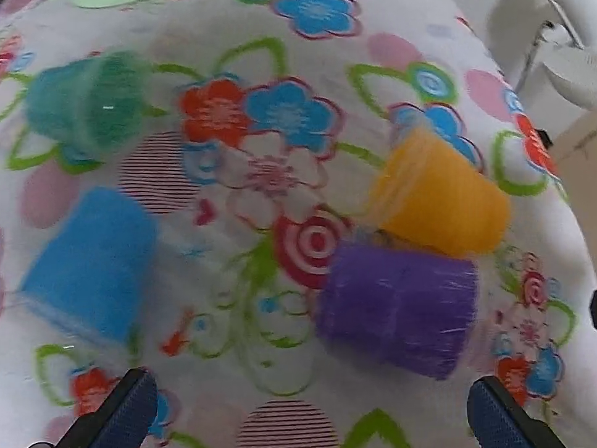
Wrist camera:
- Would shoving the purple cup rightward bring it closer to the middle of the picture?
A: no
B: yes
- A
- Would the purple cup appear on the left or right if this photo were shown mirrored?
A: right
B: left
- B
